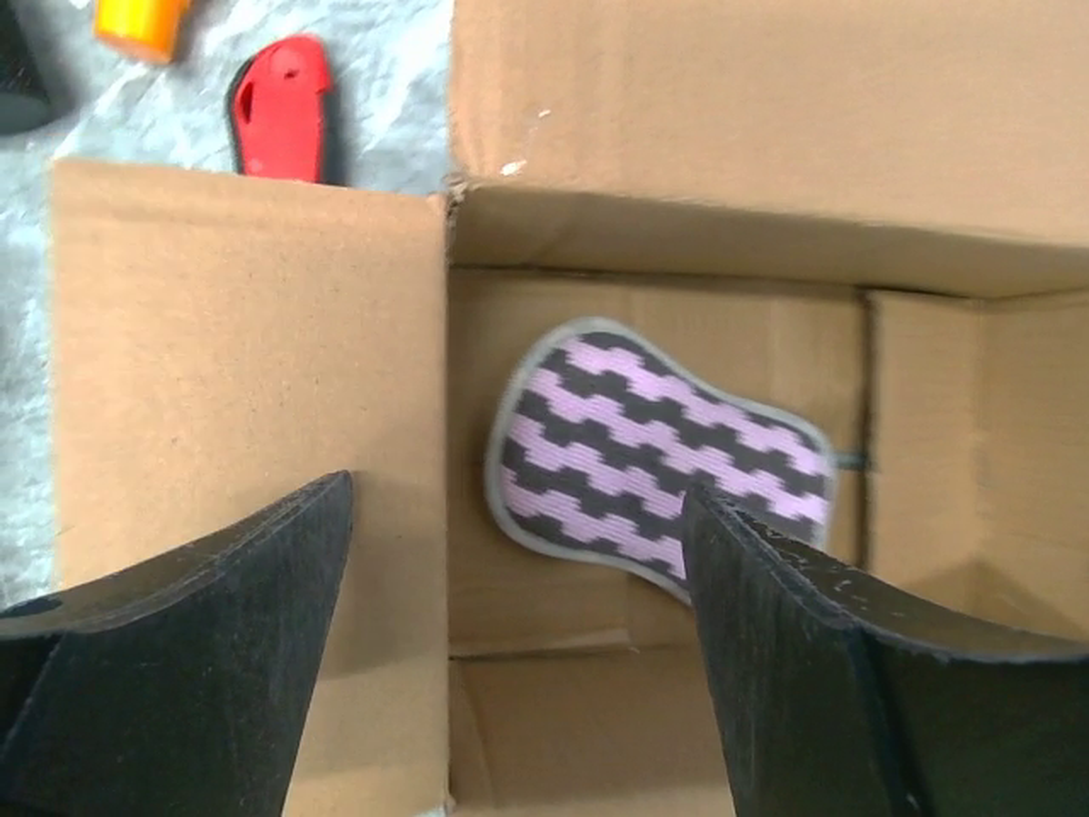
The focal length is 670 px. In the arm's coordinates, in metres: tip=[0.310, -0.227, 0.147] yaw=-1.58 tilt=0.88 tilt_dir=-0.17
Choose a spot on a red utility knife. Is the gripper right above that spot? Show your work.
Red utility knife: at (281, 92)
Where the gripper would land: (470, 448)
Offset right in the image ≈ -0.072 m
Offset up in the image ≈ 0.134 m
Image right, in the arm's axes = (cos(yaw), sin(yaw)) = (cos(-1.58), sin(-1.58)) = (-0.009, -1.000)
Image up, in the arm's axes = (-sin(yaw), cos(yaw)) = (1.000, -0.009)
Move = offset right × image right + offset up × image up = -0.072 × (-0.009, -1.000) + 0.134 × (1.000, -0.009) = (0.135, 0.071) m
Goal = tip + move = (0.310, -0.227) + (0.135, 0.071) = (0.445, -0.156) m
Length of the move = √(0.135² + 0.071²) = 0.153 m
Lined up (within 0.02 m)? 0.153 ≥ 0.02, so no
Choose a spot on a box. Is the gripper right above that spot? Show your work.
Box: at (829, 199)
Where the gripper would land: (470, 448)
Offset right in the image ≈ 0.097 m
Offset up in the image ≈ 0.080 m
Image right, in the arm's axes = (cos(yaw), sin(yaw)) = (cos(-1.58), sin(-1.58)) = (-0.009, -1.000)
Image up, in the arm's axes = (-sin(yaw), cos(yaw)) = (1.000, -0.009)
Move = offset right × image right + offset up × image up = 0.097 × (-0.009, -1.000) + 0.080 × (1.000, -0.009) = (0.079, -0.098) m
Goal = tip + move = (0.310, -0.227) + (0.079, -0.098) = (0.389, -0.325) m
Length of the move = √(0.079² + (-0.098)²) = 0.126 m
Lined up (within 0.02 m)? 0.126 ≥ 0.02, so no
